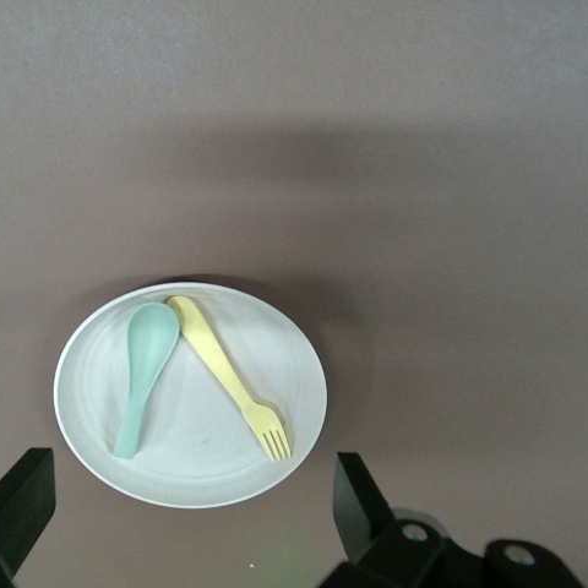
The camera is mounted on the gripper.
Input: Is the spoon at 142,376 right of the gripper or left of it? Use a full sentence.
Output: Relative to my fingers, the spoon at 142,376 is on my left.
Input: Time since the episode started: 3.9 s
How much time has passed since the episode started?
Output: 3.9 s
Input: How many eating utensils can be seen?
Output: Two
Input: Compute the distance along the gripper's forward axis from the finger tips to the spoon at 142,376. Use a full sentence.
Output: Along the tool axis, the spoon at 142,376 sits beyond the tool tip by 18.6 cm.
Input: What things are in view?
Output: A plate, a spoon, a fork and parts of a gripper on a plain surface.
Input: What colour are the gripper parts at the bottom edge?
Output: Black
